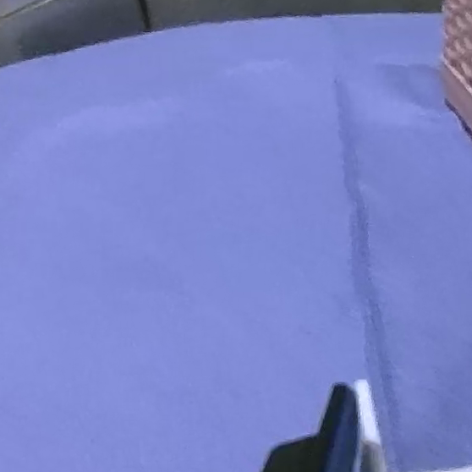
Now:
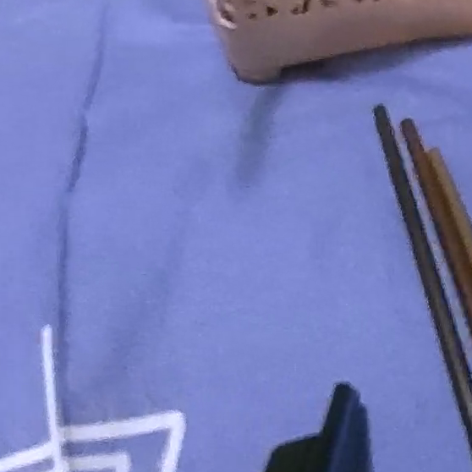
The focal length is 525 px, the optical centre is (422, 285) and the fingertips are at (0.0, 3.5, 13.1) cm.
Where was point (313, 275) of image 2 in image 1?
out of view
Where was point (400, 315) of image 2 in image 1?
out of view
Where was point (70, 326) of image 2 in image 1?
[396, 388]
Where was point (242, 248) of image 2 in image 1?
out of view
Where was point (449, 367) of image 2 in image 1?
out of view
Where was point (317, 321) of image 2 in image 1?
out of view
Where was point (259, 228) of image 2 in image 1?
out of view
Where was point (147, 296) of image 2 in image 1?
[466, 367]
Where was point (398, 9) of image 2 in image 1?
out of view
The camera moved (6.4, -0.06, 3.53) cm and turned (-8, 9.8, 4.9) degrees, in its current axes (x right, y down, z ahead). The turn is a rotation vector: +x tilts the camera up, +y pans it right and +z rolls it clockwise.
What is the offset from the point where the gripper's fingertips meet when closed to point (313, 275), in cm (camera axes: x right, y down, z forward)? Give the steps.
In image 1: out of view, so can't triangulate
Depth ≈ 14.8 cm
Right of the camera = (x - centre x) · depth / focal length = (313 - 422) · 14.8 / 525 = -3.1 cm
Down from the camera = (y - centre y) · depth / focal length = (275 - 285) · 14.8 / 525 = -0.3 cm
Offset = (right, down, depth) - fingertips = (-3.1, -0.3, 14.8) - (0.0, 3.5, 13.1) = (-3.1, -3.8, 1.7) cm
Between the fingers? no
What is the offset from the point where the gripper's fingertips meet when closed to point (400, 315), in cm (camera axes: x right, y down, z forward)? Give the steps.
In image 1: out of view, so can't triangulate
Depth ≈ 14.5 cm
Right of the camera = (x - centre x) · depth / focal length = (400 - 422) · 14.5 / 525 = -0.6 cm
Down from the camera = (y - centre y) · depth / focal length = (315 - 285) · 14.5 / 525 = 0.8 cm
Offset = (right, down, depth) - fingertips = (-0.6, 0.8, 14.5) - (0.0, 3.5, 13.1) = (-0.6, -2.7, 1.4) cm
Between the fingers? no
